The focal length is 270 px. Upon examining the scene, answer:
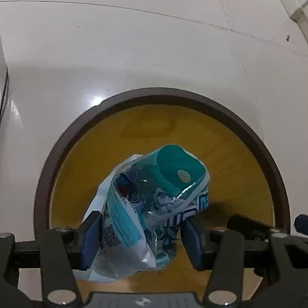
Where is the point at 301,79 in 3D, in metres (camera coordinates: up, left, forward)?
(0.250, -0.496, 0.794)

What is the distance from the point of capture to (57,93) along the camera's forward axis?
20.11 inches

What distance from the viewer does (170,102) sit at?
0.910ft

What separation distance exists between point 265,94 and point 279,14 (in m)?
0.495

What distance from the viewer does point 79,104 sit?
0.518 meters

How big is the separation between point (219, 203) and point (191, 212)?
0.230m

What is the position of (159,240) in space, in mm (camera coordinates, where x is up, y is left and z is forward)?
(-42, -3, 128)

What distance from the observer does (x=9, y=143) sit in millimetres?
448

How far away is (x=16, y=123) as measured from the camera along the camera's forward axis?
464mm

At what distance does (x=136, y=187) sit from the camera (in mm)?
132

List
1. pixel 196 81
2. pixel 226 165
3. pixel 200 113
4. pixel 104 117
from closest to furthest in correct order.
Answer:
1. pixel 104 117
2. pixel 200 113
3. pixel 226 165
4. pixel 196 81

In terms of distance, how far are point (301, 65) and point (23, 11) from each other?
88.8 cm

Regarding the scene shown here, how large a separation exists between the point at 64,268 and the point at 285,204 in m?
0.255

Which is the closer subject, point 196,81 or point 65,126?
point 65,126

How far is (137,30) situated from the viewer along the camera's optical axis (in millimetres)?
633

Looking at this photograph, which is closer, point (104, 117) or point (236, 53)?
point (104, 117)

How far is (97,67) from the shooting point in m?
0.560
